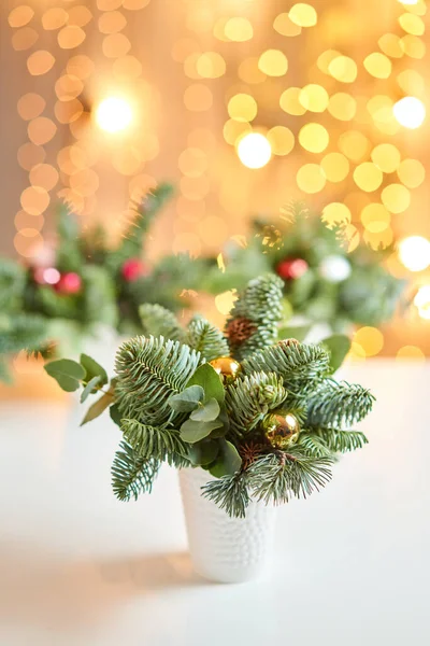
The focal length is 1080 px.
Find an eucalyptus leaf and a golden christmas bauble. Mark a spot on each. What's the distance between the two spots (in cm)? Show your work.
Eucalyptus leaf: at (198, 430), depth ≈ 82.3 cm
Golden christmas bauble: at (281, 429), depth ≈ 83.3 cm
Difference in the image plane ≈ 6.4 cm
Depth difference = 83.3 − 82.3 = 1.0 cm
Straight-line distance = √(difference in the image plane² + depth difference²) = √(6.4² + 1.0²) = 6.5 cm
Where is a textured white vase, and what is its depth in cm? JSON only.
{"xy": [225, 534], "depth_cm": 88.7}
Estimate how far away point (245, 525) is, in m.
0.889
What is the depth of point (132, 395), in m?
0.846
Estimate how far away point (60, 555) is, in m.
0.972
